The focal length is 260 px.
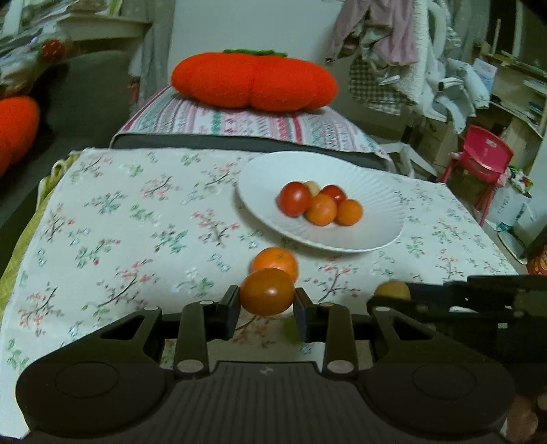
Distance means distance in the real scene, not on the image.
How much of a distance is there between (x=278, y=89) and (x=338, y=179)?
0.196 meters

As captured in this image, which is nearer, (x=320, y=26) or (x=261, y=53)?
(x=261, y=53)

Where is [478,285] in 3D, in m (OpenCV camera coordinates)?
(0.148, 0.036, 0.128)

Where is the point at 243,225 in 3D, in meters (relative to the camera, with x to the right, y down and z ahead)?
(-0.026, -0.010, 0.291)

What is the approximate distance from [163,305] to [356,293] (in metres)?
0.180

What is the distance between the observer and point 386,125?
5.859ft

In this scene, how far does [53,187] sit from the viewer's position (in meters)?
0.258

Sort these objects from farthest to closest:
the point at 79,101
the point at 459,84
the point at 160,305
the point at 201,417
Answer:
the point at 459,84
the point at 79,101
the point at 160,305
the point at 201,417

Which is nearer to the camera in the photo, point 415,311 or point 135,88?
point 415,311

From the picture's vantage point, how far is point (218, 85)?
15.36 inches

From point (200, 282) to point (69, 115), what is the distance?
433mm

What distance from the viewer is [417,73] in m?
0.794

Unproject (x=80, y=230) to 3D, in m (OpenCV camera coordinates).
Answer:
(-0.210, -0.004, 0.234)

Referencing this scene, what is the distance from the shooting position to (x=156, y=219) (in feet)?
0.900

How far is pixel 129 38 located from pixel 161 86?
466 mm

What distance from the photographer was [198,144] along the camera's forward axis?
40.0 cm

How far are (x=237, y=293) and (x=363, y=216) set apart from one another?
0.232 meters

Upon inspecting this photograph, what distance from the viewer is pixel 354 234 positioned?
0.936 feet

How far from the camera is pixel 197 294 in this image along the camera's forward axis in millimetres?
211

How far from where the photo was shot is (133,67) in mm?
1319

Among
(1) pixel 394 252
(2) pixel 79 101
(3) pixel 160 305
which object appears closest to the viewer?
(3) pixel 160 305

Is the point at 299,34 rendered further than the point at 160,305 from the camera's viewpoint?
Yes

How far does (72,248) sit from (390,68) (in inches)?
46.90
